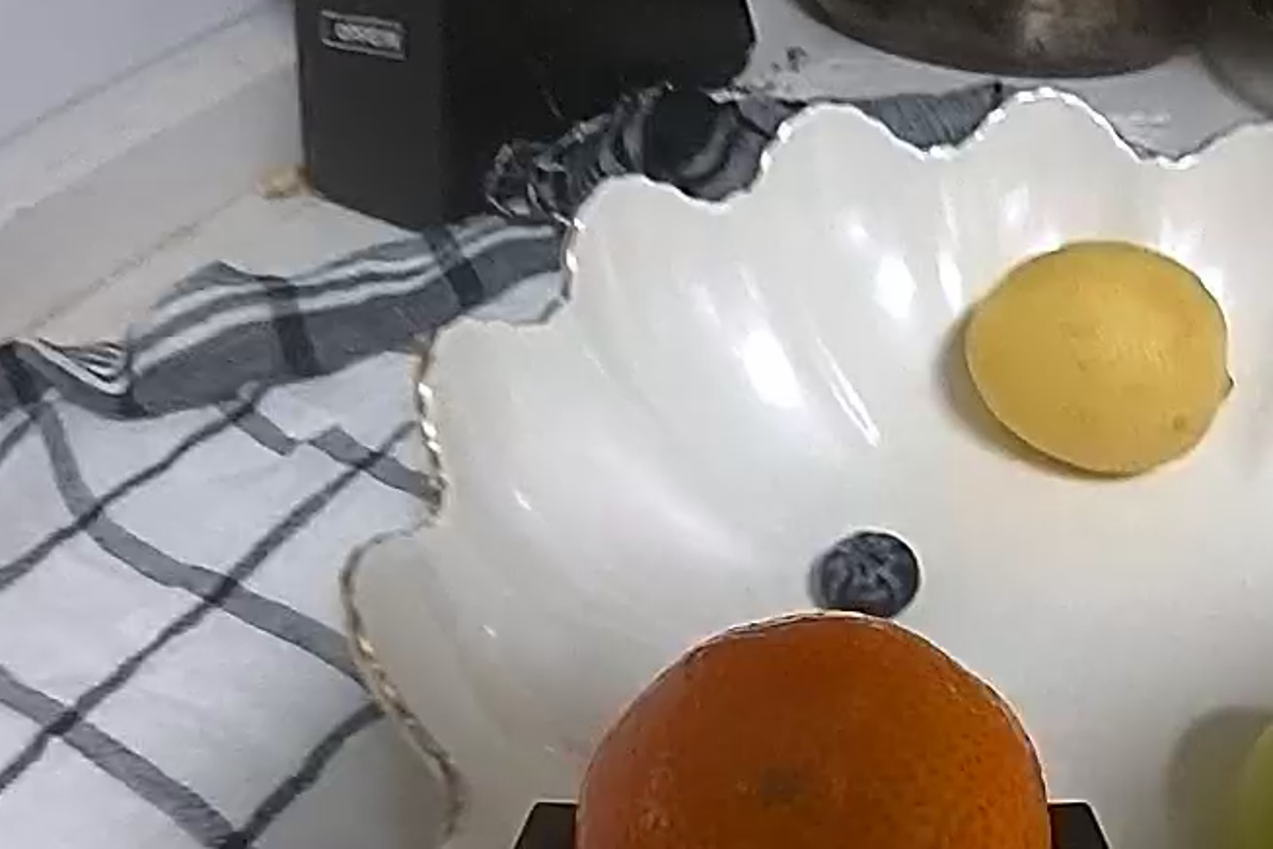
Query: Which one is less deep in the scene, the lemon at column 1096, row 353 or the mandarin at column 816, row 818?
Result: mandarin
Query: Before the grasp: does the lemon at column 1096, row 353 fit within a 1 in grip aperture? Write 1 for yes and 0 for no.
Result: 0
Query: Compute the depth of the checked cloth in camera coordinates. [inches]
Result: 8.9
